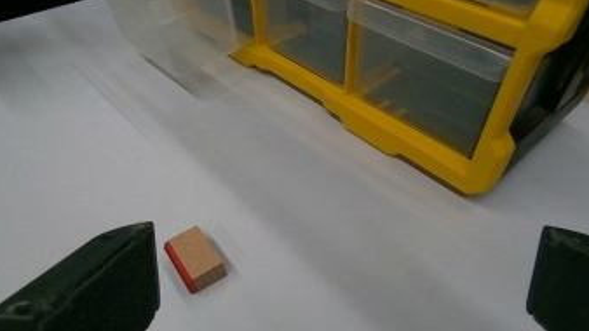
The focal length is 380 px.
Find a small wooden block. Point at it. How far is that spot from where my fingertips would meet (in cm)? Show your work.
Where the fingertips would meet: pixel (334, 227), depth ~ 11.2 cm
Small wooden block: pixel (190, 251), depth ~ 23.0 cm
Ahead = object depth - fingertip depth = 23.0 - 11.2 = 11.8 cm
Right of the fingertips ~ -7.8 cm
Down from the fingertips ~ 2.2 cm
Straight-line distance = sqrt(ahead**2 + right**2 + down**2) = sqrt(11.8**2 + (-7.8)**2 + 2.2**2) = 14.3 cm
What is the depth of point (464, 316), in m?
0.214
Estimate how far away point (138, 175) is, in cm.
29.7
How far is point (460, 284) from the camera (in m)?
0.227
